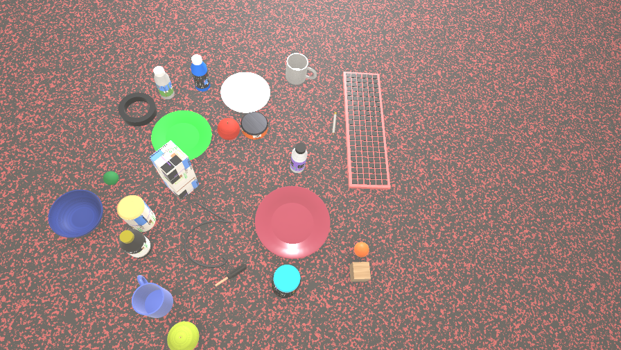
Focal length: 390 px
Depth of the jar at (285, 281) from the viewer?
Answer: roughly 95.7 centimeters
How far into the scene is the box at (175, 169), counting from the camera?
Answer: roughly 96.9 centimeters
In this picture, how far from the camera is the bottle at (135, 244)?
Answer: roughly 96.4 centimeters
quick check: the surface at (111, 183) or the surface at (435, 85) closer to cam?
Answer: the surface at (111, 183)
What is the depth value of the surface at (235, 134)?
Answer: roughly 118.4 centimeters
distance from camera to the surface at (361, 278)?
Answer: roughly 104.6 centimeters
